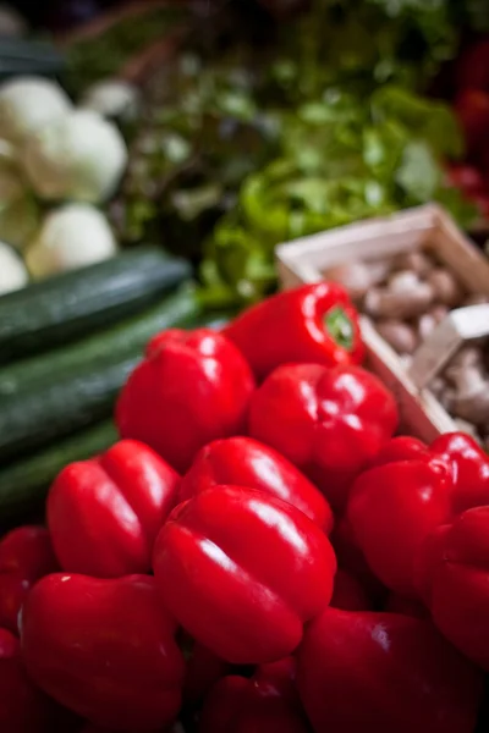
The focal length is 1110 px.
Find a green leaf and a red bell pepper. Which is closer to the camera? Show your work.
Green leaf: at (419, 119), depth: about 95.6 cm
Red bell pepper: at (243, 572), depth: about 55.3 cm
Compare the depths: 55.3 < 95.6
Closer to the camera: red bell pepper
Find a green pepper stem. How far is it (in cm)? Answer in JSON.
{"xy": [340, 328], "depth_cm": 69.1}
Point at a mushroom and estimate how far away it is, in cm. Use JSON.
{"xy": [400, 297], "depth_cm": 74.3}
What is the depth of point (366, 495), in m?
0.60
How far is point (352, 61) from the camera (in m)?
1.02
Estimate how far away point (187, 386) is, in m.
0.65
